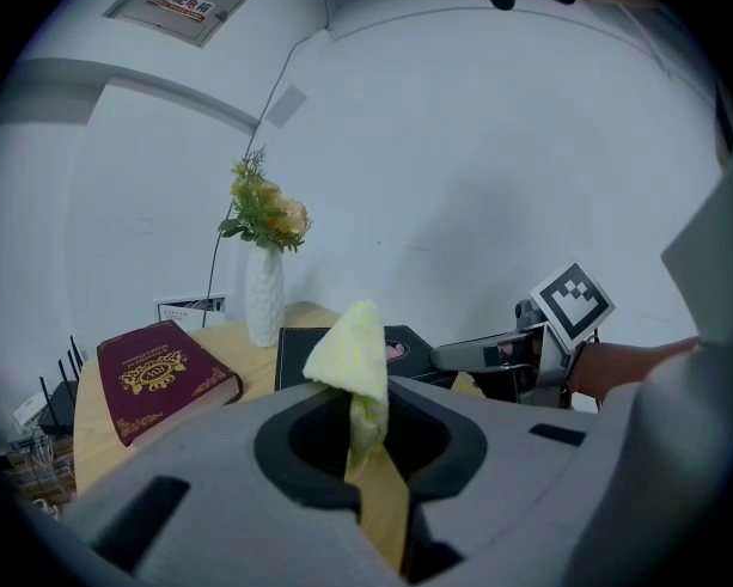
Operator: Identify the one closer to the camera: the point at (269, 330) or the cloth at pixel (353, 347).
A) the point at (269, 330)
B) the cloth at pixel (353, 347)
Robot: B)
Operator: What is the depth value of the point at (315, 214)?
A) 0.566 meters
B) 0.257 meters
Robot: A)
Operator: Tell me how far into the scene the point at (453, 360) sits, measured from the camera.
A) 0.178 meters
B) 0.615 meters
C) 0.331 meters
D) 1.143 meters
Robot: A)
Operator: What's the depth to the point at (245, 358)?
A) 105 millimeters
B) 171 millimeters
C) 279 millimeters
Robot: C)
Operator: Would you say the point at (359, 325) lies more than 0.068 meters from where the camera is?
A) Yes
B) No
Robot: A)
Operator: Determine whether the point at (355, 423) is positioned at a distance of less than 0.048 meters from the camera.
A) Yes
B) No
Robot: B)
